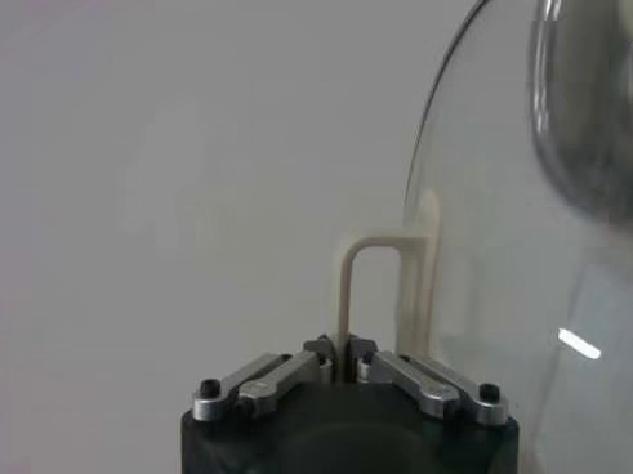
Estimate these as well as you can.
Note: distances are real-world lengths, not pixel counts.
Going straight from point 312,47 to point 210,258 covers 29.3 centimetres.
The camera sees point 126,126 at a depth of 53.1 centimetres.
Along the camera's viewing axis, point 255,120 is 53.2 centimetres out.
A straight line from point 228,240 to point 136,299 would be 15.0 centimetres long.
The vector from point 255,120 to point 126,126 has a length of 16.1 centimetres.
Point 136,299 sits 56.8 centimetres from the camera.
